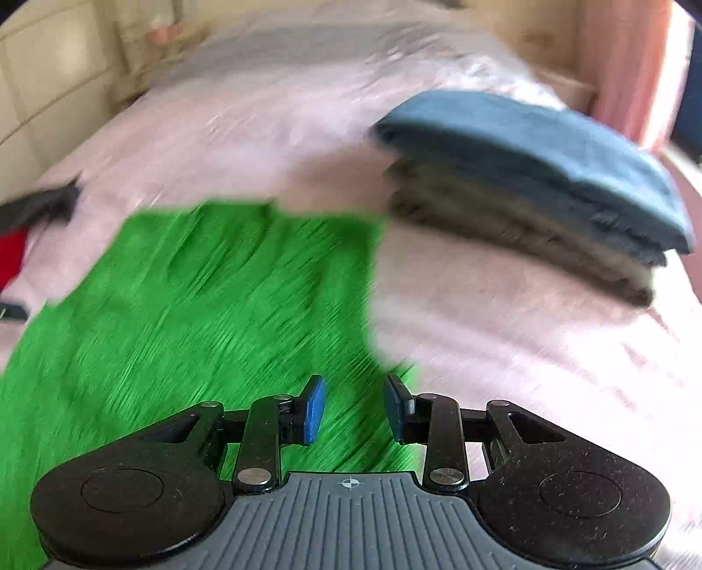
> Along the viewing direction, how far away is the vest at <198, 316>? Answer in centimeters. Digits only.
20.3
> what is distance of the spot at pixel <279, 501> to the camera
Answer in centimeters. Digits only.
5.0
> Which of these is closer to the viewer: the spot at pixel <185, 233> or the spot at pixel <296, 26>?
spot at pixel <185, 233>
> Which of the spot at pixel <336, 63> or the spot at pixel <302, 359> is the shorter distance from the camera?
spot at pixel <302, 359>
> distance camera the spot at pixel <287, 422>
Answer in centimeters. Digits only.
8.8
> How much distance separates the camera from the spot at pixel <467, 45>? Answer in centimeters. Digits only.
68.2
